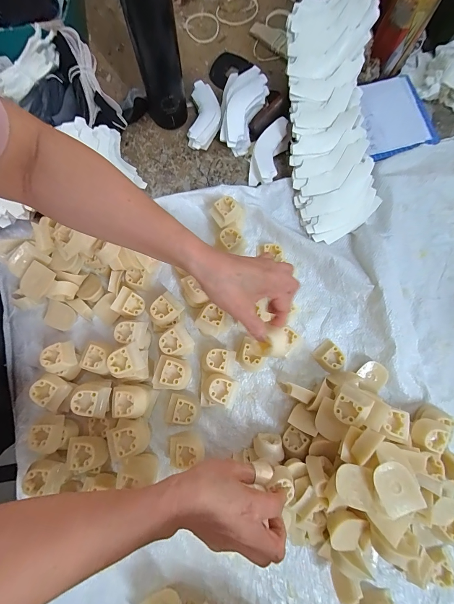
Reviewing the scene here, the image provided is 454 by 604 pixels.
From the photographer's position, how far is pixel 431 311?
0.43 metres

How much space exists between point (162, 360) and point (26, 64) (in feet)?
1.66

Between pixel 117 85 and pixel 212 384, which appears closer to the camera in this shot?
pixel 212 384

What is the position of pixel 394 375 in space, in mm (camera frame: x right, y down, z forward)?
(246, 109, 394)

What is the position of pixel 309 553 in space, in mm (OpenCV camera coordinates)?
(112, 341, 363)

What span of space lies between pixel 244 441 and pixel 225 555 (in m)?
0.14

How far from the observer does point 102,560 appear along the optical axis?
21.3cm

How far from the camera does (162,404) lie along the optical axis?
39.3 cm

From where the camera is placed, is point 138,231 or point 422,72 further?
point 422,72

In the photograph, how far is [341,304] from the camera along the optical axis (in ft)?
1.39

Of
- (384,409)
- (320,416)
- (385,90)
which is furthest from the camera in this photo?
(385,90)

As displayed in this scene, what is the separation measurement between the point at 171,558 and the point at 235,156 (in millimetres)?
617

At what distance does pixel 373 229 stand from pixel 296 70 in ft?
0.93

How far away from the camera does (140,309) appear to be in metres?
0.40

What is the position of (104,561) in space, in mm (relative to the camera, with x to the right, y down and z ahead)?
(-98, 208, 215)

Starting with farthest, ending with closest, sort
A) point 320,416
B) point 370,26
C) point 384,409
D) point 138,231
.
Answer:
point 370,26, point 320,416, point 384,409, point 138,231

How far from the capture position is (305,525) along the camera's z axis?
0.33 metres

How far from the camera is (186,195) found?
44.3 cm

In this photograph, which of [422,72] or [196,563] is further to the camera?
[422,72]

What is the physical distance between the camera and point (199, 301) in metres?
0.39

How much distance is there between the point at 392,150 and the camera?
1.518ft

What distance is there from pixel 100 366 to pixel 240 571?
0.32 m

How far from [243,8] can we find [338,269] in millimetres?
583
